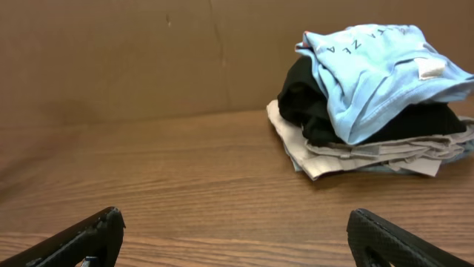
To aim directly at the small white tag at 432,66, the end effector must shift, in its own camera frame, up.
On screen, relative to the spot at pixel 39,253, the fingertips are higher.
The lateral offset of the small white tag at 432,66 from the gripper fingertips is 9.1 in right.
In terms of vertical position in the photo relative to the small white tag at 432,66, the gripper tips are further down.
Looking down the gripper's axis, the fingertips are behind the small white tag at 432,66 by 8.5 in.
